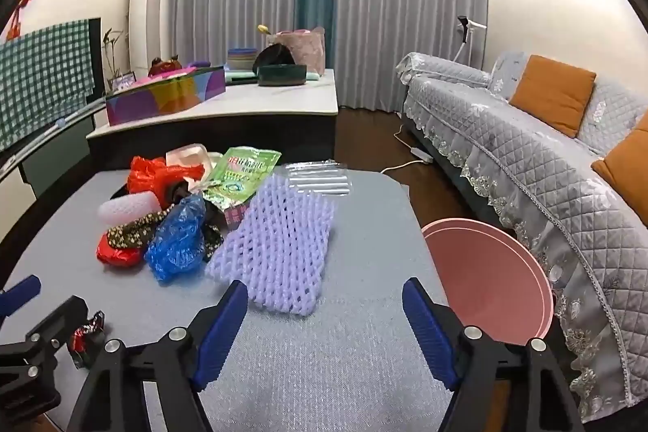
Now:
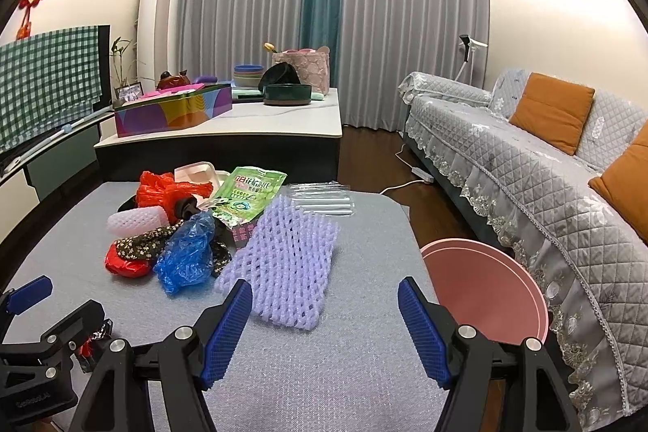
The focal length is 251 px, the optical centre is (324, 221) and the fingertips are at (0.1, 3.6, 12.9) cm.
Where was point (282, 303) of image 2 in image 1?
[277, 287]
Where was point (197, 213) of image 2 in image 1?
[188, 197]
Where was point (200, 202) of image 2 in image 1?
[191, 185]
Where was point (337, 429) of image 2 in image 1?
[336, 421]
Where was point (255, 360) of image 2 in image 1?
[249, 348]
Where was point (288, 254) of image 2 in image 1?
[282, 236]
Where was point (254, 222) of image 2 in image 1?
[247, 204]
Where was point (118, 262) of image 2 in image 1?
[109, 251]
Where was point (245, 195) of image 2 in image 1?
[238, 176]
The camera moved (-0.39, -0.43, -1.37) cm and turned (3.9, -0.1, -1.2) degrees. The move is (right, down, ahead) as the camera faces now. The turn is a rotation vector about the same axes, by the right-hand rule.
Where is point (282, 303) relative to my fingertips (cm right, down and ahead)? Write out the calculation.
Same point in image 1: (277, 287)
Lens distortion: small
With the camera's turn undone = (277, 287) rotated by (-3.9, 0.1, 1.2) degrees = (275, 305)
Parallax in x = 275 − 282 = -7 px, too small to triangulate
Depth ≈ 21.3 cm
Right of the camera ≈ -3.7 cm
Down from the camera ≈ 7.3 cm
Offset = (right, down, depth) − fingertips = (-3.7, 7.3, 21.3) − (0.1, 3.6, 12.9) = (-3.8, 3.7, 8.4) cm
If I closed now, would that point be between the fingertips? no
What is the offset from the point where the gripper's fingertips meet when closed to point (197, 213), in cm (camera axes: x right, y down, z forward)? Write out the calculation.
Same point in image 1: (188, 197)
Lens distortion: too large to triangulate
Depth ≈ 25.1 cm
Right of the camera ≈ -13.9 cm
Down from the camera ≈ -0.8 cm
Offset = (right, down, depth) − fingertips = (-13.9, -0.8, 25.1) − (0.1, 3.6, 12.9) = (-14.0, -4.4, 12.2) cm
If I closed now, would that point be between the fingertips? no
